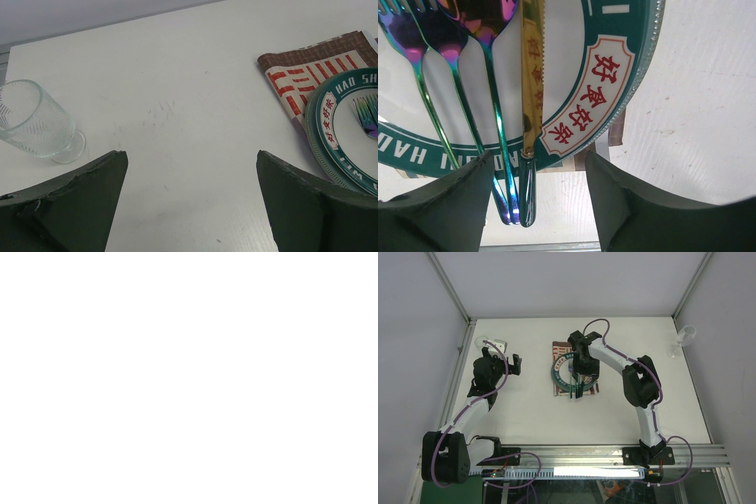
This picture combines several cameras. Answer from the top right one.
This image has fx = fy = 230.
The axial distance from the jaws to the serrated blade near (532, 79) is 1.8 cm.
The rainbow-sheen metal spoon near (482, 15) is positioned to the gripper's left.
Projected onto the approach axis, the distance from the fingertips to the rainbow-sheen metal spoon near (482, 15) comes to 2.9 cm.
